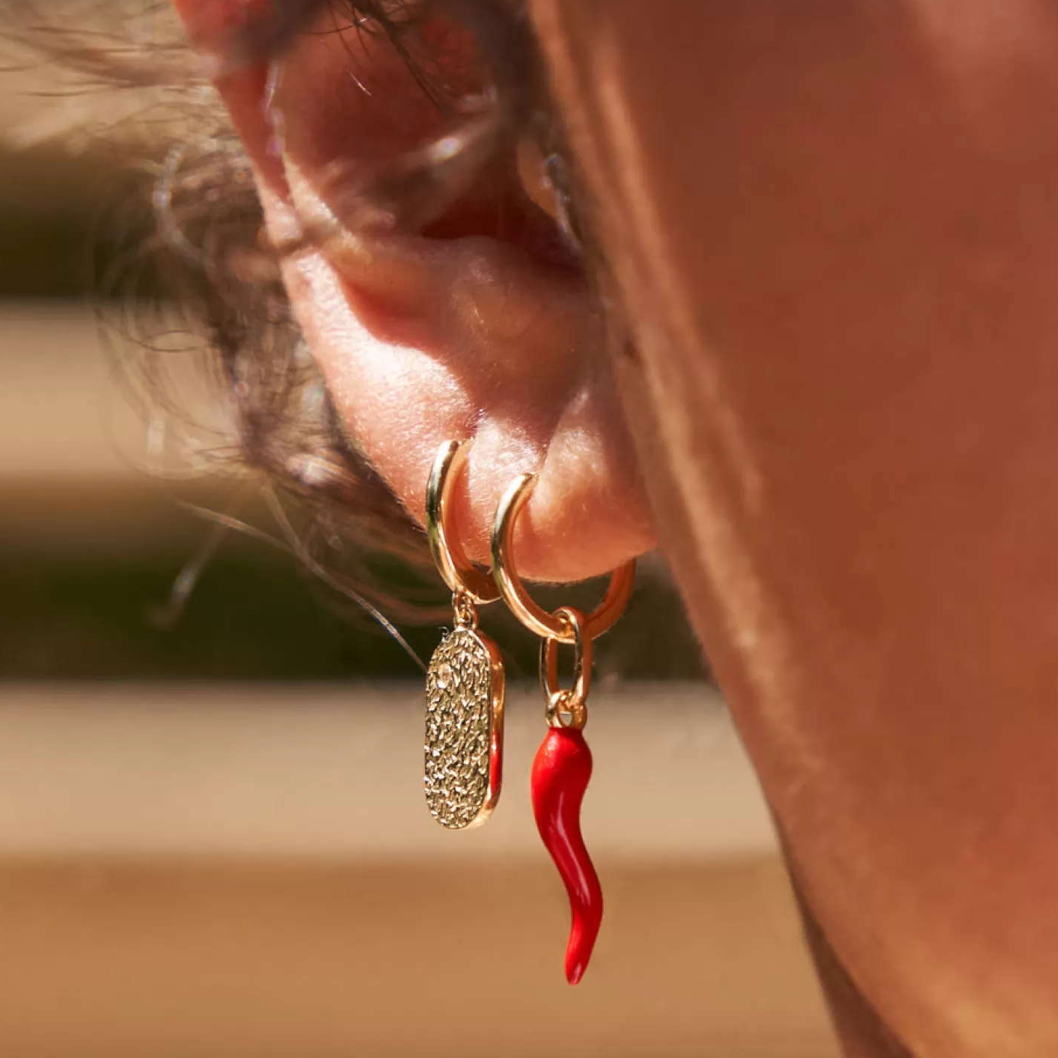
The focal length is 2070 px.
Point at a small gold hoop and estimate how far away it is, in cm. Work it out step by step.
Pixel: (521, 591)
Endpoints: (494, 515), (603, 633)
Apparent size = √((603 - 494)² + (633 - 515)²) = 161 px
Real size ≈ 1.2 cm
Distance from the camera = focal length × real size / apparent size = 2070 × 1.2 / 161 = 15.4 cm
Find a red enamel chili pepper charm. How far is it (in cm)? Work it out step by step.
Pixel: (565, 836)
Endpoints: (555, 726), (579, 982)
Apparent size = √((579 - 555)² + (982 - 726)²) = 257 px
Real size ≈ 2.0 cm
Distance from the camera = focal length × real size / apparent size = 2070 × 2.0 / 257 = 16.1 cm
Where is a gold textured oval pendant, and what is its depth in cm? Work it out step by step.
Pixel: (464, 729)
Endpoints: (459, 827), (467, 626)
Apparent size = √((467 - 459)² + (827 - 626)²) = 201 px
Real size ≈ 1.6 cm
Distance from the camera = focal length × real size / apparent size = 2070 × 1.6 / 201 = 16.5 cm
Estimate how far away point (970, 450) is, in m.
0.120
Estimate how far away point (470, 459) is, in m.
0.158
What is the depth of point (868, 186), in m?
0.121
